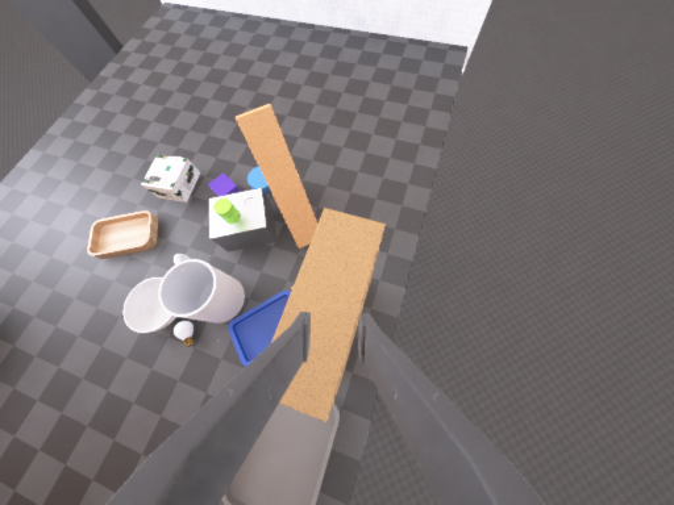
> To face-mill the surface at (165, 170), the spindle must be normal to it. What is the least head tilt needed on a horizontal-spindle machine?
90 degrees
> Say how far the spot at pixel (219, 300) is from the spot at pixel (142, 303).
6.9 inches
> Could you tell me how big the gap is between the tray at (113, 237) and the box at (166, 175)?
1.5 inches
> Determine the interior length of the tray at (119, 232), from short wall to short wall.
4.1 inches
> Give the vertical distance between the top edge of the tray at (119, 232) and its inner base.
0.6 inches
